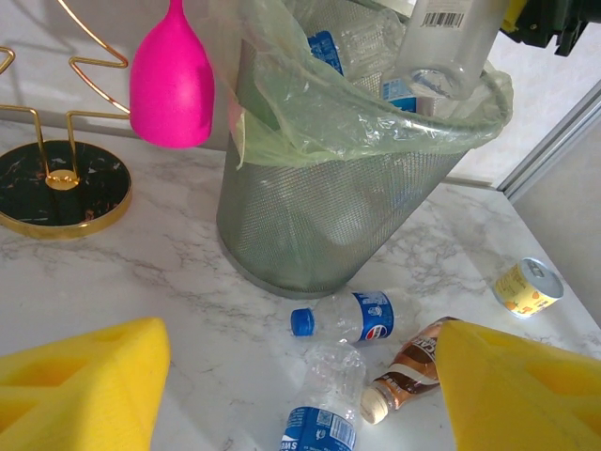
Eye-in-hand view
Does the bottle have to move left or right to be centred horizontally in the picture?
1: left 2: right
1
On the screen, which way vertically is the bottle from the bin seen at column 319, row 197? Up or down?
1: up 2: down
1
The location of the blue label seen at column 319, row 431: how do I move the pink goblet seen at column 171, row 80 there, using the camera's left/right, up/down and forward/back?
1: right: 13.0 centimetres, down: 30.2 centimetres, back: 1.2 centimetres 2: left: 13.0 centimetres, up: 30.2 centimetres, back: 1.2 centimetres 3: right: 13.0 centimetres, up: 30.2 centimetres, back: 1.2 centimetres 4: left: 13.0 centimetres, down: 30.2 centimetres, back: 1.2 centimetres
1
Compared with the bottle, which side is the bin seen at column 319, row 197 on in the image, left or right?
1: left 2: right
1
